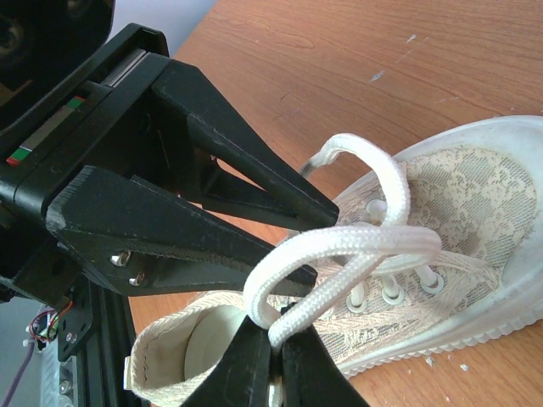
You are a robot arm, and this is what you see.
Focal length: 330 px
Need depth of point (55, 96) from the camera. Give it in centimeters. 10.1 cm
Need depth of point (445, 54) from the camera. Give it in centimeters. 23.7 cm
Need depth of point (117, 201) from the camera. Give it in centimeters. 8.9 cm
